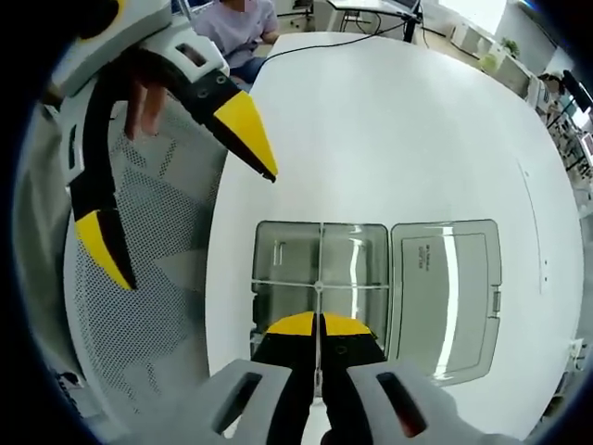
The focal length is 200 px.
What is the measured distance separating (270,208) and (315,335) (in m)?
0.169

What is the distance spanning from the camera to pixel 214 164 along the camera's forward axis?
24.6 centimetres

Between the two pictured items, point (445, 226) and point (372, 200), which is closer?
point (445, 226)

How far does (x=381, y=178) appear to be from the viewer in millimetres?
227

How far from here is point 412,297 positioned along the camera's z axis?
151 millimetres

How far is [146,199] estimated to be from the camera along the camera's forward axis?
0.550 ft

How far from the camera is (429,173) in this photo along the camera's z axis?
0.226m

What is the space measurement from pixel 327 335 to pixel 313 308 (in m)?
0.117

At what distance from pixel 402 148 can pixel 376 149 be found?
0.041 m

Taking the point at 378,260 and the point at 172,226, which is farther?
the point at 172,226

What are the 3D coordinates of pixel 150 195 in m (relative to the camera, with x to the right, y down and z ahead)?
(-0.190, -0.036, 0.171)

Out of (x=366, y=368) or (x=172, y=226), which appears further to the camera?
(x=172, y=226)

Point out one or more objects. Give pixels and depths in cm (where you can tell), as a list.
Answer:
- clear box (320,278)
- divider (318,306): 19.0 cm

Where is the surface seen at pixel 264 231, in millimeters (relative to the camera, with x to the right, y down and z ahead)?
(-41, 5, 170)

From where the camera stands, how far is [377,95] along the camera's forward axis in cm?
27.2

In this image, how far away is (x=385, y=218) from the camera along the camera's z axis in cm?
21.3

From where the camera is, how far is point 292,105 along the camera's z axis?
271 millimetres

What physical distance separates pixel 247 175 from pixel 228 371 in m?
0.229
